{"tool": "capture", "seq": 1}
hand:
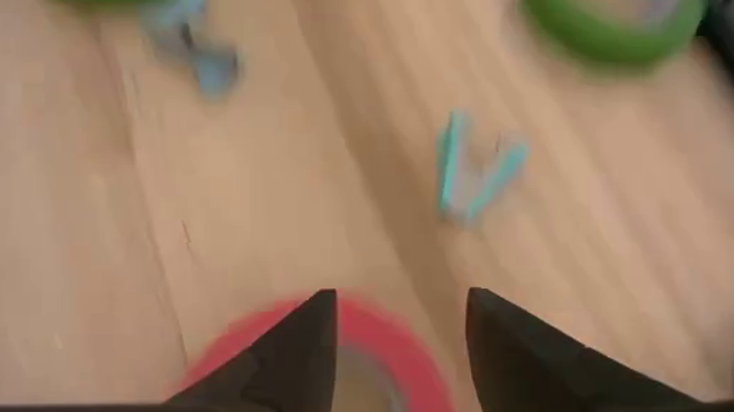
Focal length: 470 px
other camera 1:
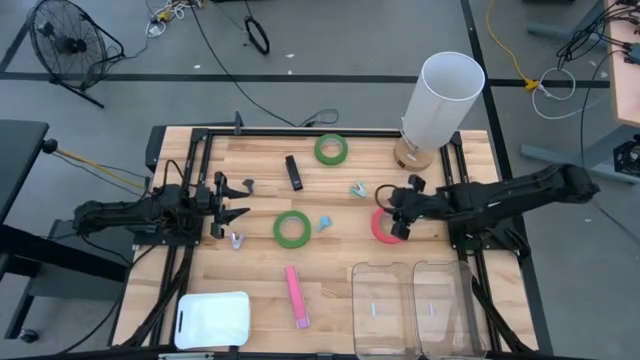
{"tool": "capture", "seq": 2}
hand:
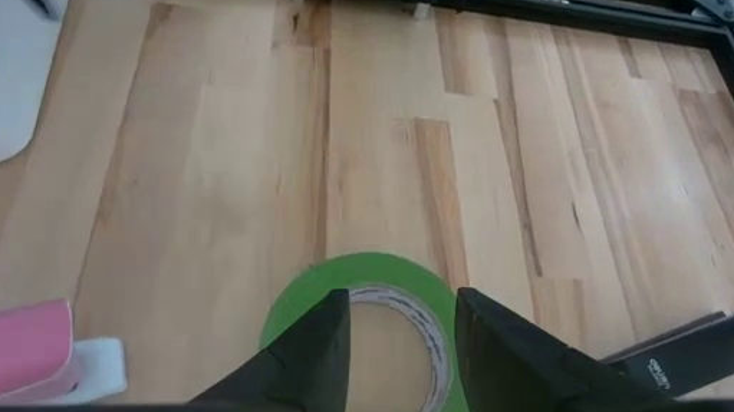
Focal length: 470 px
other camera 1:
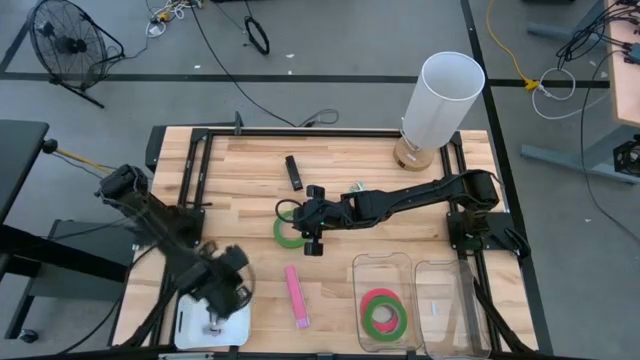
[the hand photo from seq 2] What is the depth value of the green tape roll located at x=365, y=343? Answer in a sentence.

The camera is separated from the green tape roll located at x=365, y=343 by 27 centimeters.

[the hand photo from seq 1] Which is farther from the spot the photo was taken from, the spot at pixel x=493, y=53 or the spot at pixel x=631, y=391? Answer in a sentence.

As for the spot at pixel x=493, y=53 and the spot at pixel x=631, y=391, the farther away is the spot at pixel x=493, y=53.

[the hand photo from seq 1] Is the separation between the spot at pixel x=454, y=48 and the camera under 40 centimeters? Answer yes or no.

yes

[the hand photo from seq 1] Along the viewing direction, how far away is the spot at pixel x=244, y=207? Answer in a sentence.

Along the camera's viewing axis, the spot at pixel x=244, y=207 is 24 centimeters out.

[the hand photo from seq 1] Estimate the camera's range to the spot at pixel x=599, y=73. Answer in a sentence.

The z-distance from the camera to the spot at pixel x=599, y=73 is 32 centimeters.

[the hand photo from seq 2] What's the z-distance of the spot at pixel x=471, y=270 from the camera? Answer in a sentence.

The distance between the camera and the spot at pixel x=471, y=270 comes out to 31 centimeters.

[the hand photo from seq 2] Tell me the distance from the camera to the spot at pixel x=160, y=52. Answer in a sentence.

The spot at pixel x=160, y=52 sits 35 centimeters from the camera.

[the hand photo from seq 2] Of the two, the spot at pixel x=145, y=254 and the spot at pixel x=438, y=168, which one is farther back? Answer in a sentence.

Of the spot at pixel x=145, y=254 and the spot at pixel x=438, y=168, the more remote from the camera is the spot at pixel x=438, y=168.

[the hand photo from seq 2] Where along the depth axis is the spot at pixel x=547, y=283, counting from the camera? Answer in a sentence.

The estimated depth of the spot at pixel x=547, y=283 from the camera is 31 centimeters.

